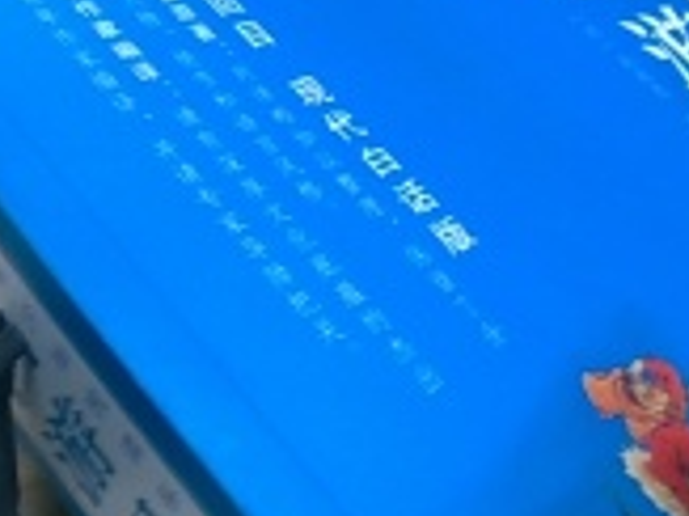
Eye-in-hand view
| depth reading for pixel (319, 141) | 11 centimeters |
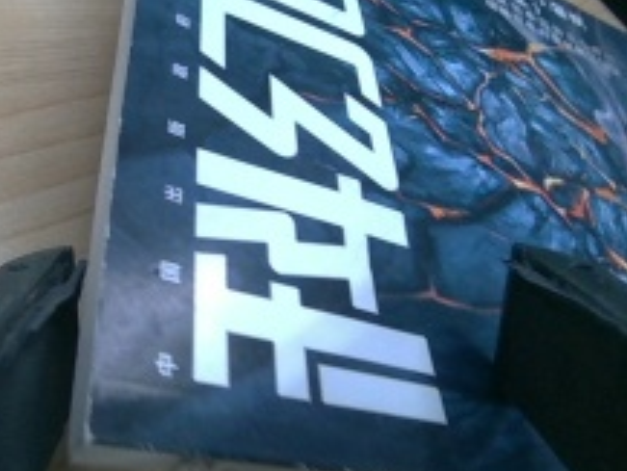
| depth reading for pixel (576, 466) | 8 centimeters |
